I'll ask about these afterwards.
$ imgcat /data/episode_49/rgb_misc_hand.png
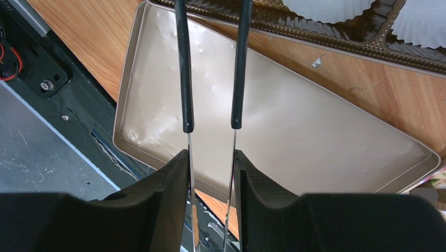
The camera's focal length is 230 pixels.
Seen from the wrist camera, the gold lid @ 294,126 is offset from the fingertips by eighty-five millimetres to the right.
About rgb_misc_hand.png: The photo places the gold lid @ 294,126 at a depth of two hundred forty-one millimetres.
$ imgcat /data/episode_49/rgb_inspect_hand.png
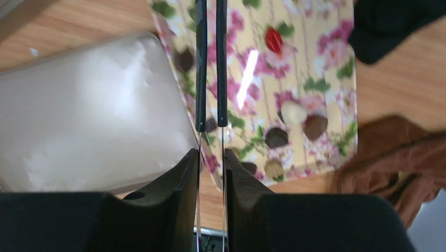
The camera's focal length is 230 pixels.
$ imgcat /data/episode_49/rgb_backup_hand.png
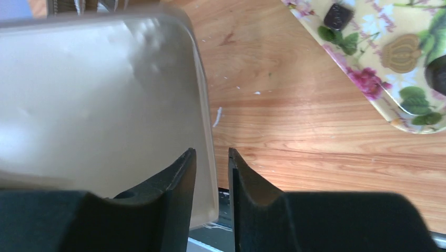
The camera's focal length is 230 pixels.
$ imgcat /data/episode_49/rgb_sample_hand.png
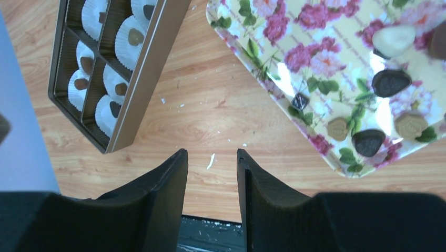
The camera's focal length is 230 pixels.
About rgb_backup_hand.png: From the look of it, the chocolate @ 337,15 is one hundred eighty-five millimetres from the camera.
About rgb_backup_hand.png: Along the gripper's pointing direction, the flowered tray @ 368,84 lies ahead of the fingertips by sixty-two millimetres.
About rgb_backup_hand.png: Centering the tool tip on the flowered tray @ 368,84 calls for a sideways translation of one hundred twenty-six millimetres to the right.
